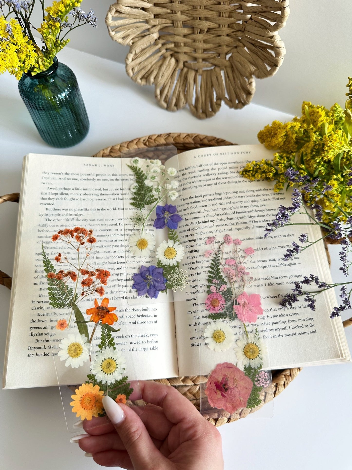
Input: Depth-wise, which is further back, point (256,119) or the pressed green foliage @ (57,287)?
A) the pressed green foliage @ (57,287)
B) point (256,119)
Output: B)
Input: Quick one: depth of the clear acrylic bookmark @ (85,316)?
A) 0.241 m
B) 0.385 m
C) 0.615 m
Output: B)
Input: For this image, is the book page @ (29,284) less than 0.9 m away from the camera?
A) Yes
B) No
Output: A)
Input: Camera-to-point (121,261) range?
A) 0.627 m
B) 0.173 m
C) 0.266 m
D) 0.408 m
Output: D)
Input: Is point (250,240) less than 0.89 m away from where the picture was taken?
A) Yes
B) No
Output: A)
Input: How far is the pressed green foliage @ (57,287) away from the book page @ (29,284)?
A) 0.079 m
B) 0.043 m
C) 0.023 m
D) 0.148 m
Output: C)
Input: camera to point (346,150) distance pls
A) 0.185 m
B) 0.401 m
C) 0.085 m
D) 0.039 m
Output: B)
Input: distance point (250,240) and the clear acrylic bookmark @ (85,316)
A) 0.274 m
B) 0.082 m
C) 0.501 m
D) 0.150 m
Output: D)
